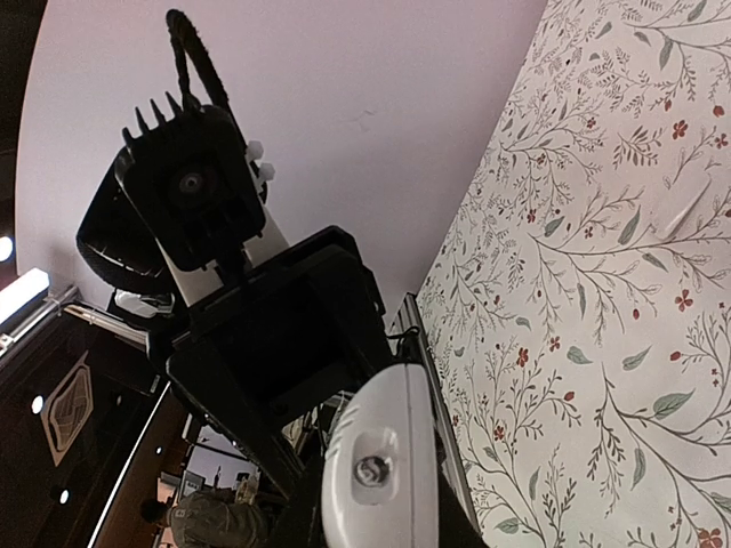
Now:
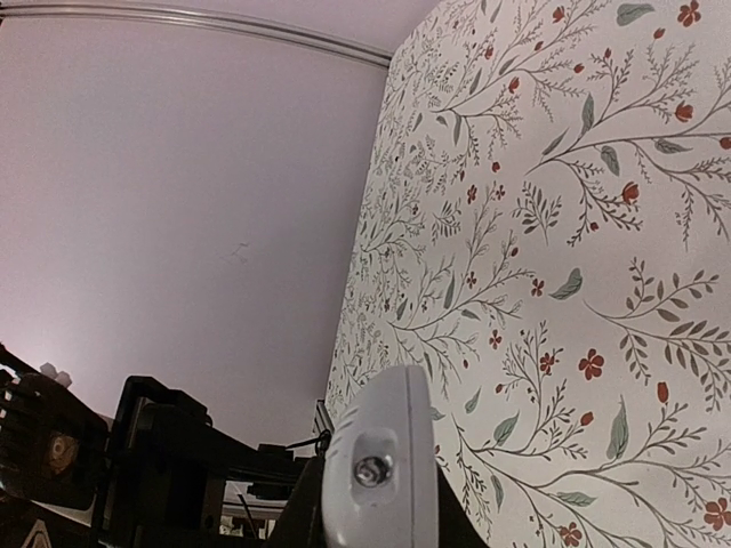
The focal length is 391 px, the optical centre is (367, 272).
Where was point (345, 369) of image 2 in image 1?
[454, 269]
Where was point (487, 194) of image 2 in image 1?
[702, 137]
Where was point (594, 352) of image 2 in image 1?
out of view
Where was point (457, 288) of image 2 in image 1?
[642, 226]
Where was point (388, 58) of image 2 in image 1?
out of view
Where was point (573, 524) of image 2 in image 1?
[717, 531]
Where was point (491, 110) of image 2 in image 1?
[718, 47]
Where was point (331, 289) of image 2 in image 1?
[452, 180]
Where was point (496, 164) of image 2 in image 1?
[719, 108]
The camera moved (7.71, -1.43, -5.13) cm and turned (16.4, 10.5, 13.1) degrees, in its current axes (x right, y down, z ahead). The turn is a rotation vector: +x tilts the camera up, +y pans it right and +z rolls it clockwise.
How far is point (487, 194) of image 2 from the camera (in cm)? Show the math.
Match in image 1: (702, 137)
Lens distortion: too large to triangulate
Depth by eye ≈ 31.2 cm
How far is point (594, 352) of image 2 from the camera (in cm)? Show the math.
Match in image 1: out of view, so can't triangulate
Depth by eye ≈ 18.1 cm
